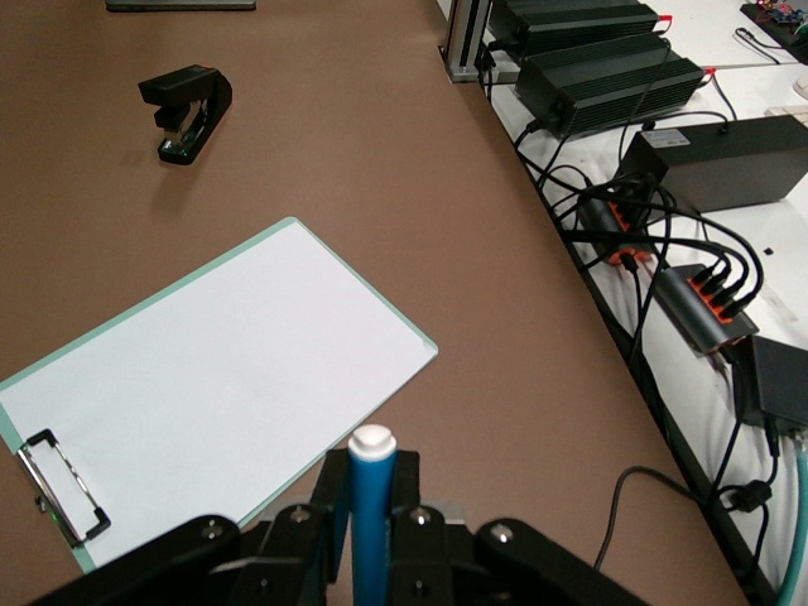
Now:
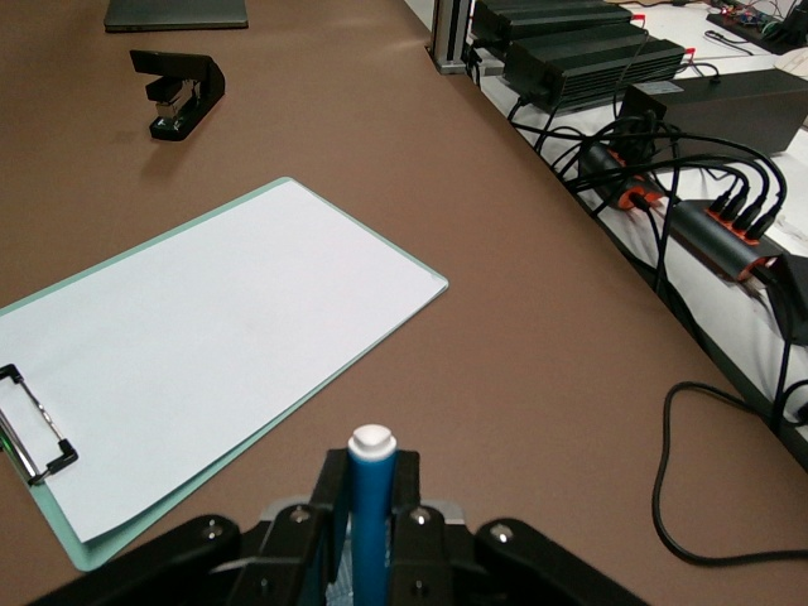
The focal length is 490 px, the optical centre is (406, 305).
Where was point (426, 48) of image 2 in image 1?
[439, 48]
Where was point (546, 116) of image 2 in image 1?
[554, 142]
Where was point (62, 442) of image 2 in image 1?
[97, 510]
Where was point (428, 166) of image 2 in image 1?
[430, 206]
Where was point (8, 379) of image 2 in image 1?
[44, 442]
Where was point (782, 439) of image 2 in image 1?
[712, 526]
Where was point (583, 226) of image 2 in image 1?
[572, 289]
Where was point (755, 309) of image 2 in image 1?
[717, 384]
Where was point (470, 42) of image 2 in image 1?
[486, 42]
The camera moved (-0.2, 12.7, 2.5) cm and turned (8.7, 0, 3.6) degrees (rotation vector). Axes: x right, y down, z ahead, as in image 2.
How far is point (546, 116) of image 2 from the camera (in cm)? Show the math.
Same point in image 1: (554, 142)
Lens distortion: small
Without the rotation = (554, 142) rotated by (-8.7, 0, -3.6) degrees = (540, 213)
Disparity in y = 213 - 116 = 97 px
Pixels from centre = 213 - 305 = -92 px
Depth = (focal length * move down - pixels from centre * move ahead) / disparity = (490 * 12.7 - (-92) * 2.5) / 97 = (6223 - (-230)) / 97 = 6453 / 97 = 66.5 cm
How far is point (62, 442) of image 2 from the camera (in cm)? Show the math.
Same point in image 1: (97, 510)
Lens distortion: small
Without the rotation = (97, 510) rotated by (-8.7, 0, -3.6) degrees = (88, 626)
Disparity in y = 626 - 442 = 184 px
Pixels from centre = 626 - 305 = 321 px
Depth = (focal length * move down - pixels from centre * move ahead) / disparity = (490 * 12.7 - 321 * 2.5) / 184 = (6223 - 802.5) / 184 = 5420.5 / 184 = 29.5 cm
